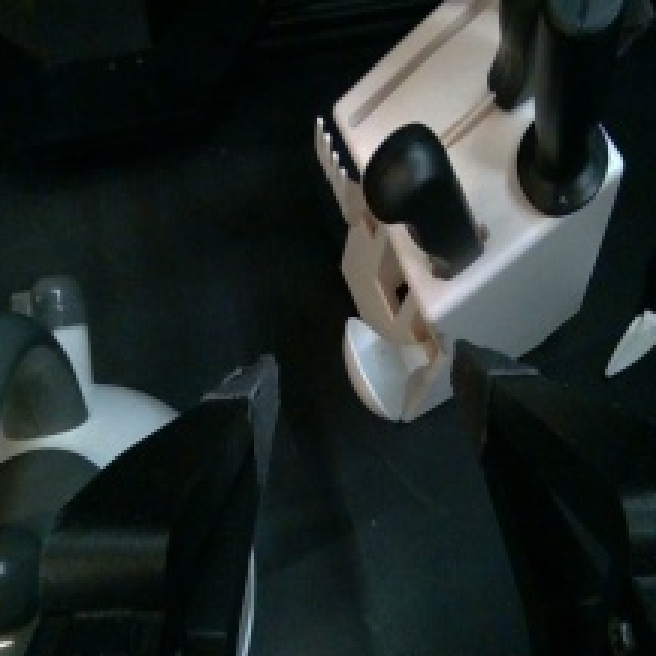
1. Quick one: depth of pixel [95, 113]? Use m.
0.320
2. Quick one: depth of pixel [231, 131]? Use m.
0.354
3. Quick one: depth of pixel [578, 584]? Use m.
0.102
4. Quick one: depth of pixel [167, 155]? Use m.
0.342
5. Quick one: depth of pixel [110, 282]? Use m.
0.307
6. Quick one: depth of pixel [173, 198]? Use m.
0.331
